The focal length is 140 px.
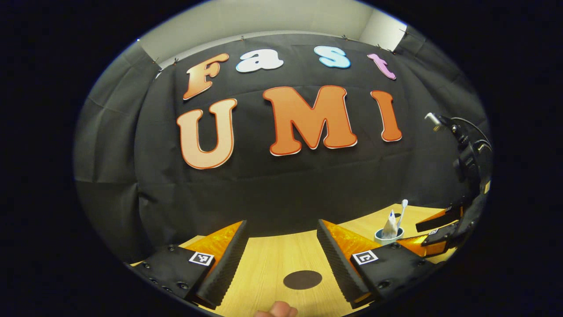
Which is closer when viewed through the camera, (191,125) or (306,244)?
(306,244)

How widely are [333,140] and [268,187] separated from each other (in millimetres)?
334

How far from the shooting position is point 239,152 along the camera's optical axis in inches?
20.77

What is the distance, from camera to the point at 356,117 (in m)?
0.546

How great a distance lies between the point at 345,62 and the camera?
1.779 ft

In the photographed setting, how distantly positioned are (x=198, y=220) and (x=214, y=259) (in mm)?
605

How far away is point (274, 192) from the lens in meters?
0.529

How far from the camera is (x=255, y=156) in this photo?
52.8 centimetres

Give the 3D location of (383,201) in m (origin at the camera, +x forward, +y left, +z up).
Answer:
(0.551, -0.511, -0.228)

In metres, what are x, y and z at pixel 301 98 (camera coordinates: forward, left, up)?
(0.541, -0.080, 0.307)

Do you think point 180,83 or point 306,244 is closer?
point 306,244

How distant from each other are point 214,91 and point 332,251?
2.454 ft

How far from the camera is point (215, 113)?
0.534 m

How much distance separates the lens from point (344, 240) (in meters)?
0.092

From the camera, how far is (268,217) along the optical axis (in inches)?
20.77

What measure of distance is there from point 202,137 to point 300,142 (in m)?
0.418

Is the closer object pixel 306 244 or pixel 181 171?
pixel 306 244

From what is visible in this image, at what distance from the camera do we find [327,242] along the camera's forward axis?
10.2cm

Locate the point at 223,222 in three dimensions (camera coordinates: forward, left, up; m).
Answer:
(0.517, 0.253, -0.293)

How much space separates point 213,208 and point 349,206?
0.591m

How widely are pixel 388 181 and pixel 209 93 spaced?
1002mm
